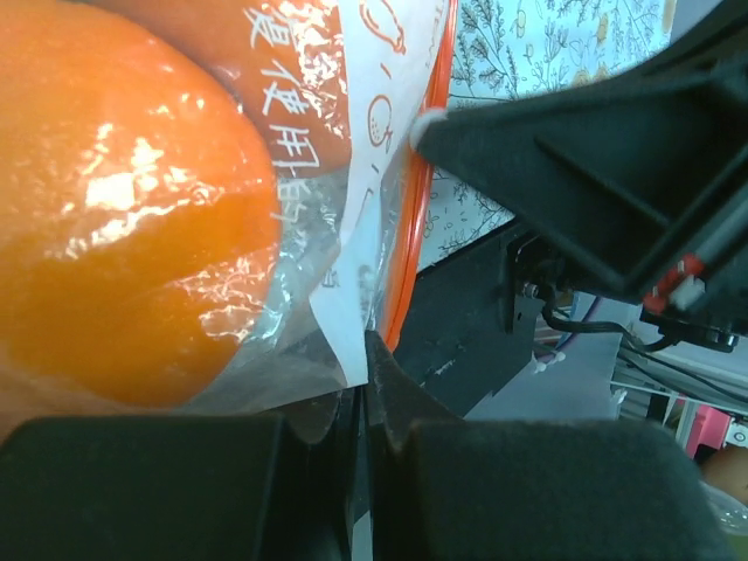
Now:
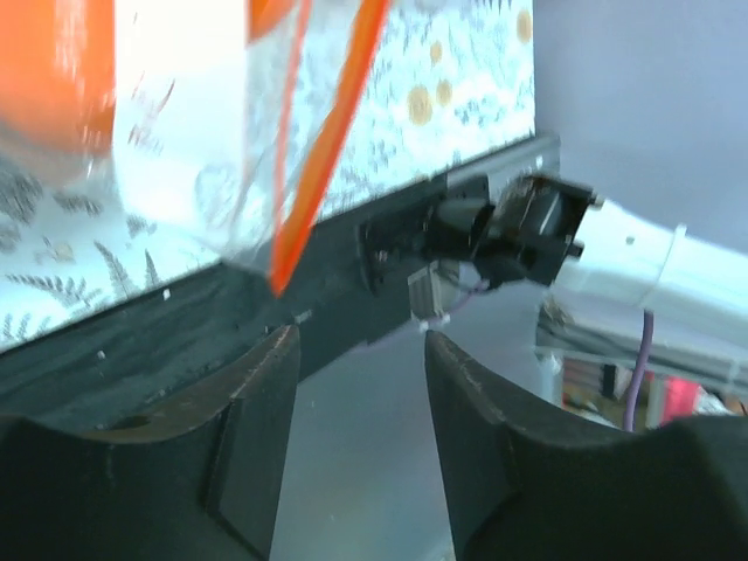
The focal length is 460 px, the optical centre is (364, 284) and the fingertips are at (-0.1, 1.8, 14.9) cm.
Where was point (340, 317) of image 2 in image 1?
[475, 364]
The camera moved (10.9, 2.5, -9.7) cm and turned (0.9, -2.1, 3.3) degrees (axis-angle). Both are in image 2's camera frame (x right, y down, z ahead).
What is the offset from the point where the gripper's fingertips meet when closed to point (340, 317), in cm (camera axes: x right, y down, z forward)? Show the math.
In image 1: (475, 364)
Lens distortion: small
Corrected for the turn = (475, 364) rotated by (-0.9, 2.1, -3.3) degrees = (498, 365)
Parallax in x = 498 − 340 = 158 px
Pixels from centre = 498 − 364 = 134 px
Depth = (focal length × move right − pixels from centre × move ahead) / parallax = (460 × 10.9 − 134 × (-9.7)) / 158 = (5014 − (-1299.8)) / 158 = 6313.8 / 158 = 40.0 cm
Right of the camera = (x − centre x) × depth / focal length = (340 − 364) × 40.0 / 460 = -2.1 cm
Down from the camera = (y − centre y) × depth / focal length = (317 − 284) × 40.0 / 460 = 2.9 cm
Offset = (right, down, depth) − fingertips = (-2.1, 2.9, 40.0) − (-0.1, 1.8, 14.9) = (-2.0, 1.1, 25.1) cm
Between the fingers? no
